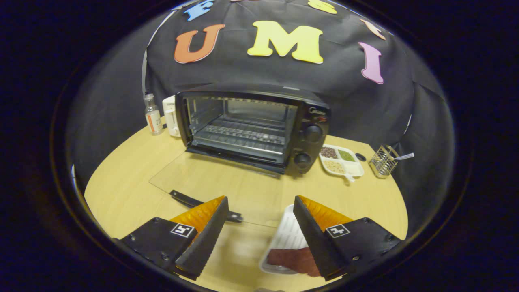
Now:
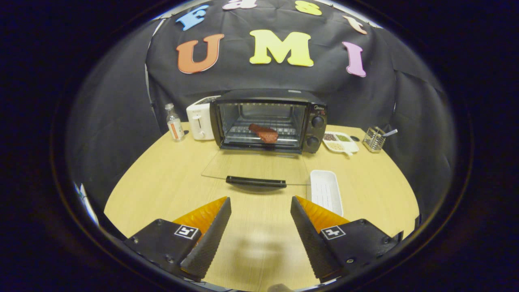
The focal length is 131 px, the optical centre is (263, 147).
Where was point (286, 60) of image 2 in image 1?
[290, 54]
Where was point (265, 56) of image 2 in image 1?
[266, 47]
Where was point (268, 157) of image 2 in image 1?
[240, 170]
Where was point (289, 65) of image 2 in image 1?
[293, 60]
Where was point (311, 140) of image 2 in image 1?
[299, 157]
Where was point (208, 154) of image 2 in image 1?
[174, 155]
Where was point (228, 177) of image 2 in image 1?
[172, 192]
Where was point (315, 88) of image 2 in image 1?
[321, 89]
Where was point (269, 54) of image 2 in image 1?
[270, 46]
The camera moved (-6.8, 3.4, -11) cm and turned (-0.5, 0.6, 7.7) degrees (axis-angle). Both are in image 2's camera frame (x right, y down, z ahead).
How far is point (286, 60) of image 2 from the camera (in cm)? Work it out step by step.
Match in image 1: (290, 54)
Lens distortion: too large to triangulate
Depth by eye ≈ 54.2 cm
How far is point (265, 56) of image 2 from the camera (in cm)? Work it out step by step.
Match in image 1: (266, 47)
Lens distortion: too large to triangulate
Depth by eye ≈ 53.3 cm
